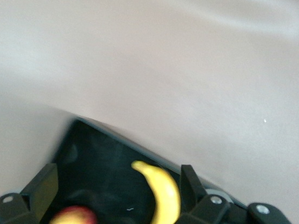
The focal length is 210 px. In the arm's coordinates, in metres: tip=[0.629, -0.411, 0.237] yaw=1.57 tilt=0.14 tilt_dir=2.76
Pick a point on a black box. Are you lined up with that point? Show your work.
Black box: pixel (98, 159)
Where the gripper would land: (120, 134)
Error right in the image ≈ -0.043 m
Error up in the image ≈ -0.045 m
Image right, in the arm's axes = (cos(yaw), sin(yaw)) = (cos(1.57), sin(1.57)) = (0.001, 1.000)
Image up, in the arm's axes = (-sin(yaw), cos(yaw)) = (-1.000, 0.001)
Move = error right × image right + error up × image up = -0.043 × (0.001, 1.000) + (-0.045) × (-1.000, 0.001) = (0.045, -0.043) m
Target = tip + move = (0.629, -0.411) + (0.045, -0.043) = (0.674, -0.454) m
Distance to move = √(0.045² + (-0.043)²) = 0.062 m
Lined up (within 0.02 m)? 0.062 ≥ 0.02, so no
